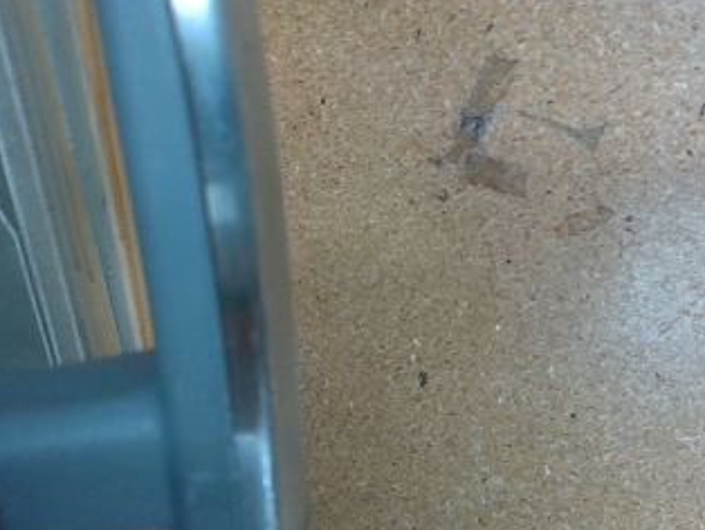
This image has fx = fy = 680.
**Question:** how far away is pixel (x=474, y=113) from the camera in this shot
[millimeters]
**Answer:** 240 millimeters

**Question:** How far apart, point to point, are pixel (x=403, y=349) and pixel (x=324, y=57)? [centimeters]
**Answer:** 11.8 centimeters

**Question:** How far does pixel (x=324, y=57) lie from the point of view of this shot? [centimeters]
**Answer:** 25.6 centimeters

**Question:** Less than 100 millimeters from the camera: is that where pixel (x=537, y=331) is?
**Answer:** No

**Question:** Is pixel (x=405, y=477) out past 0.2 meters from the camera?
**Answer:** Yes

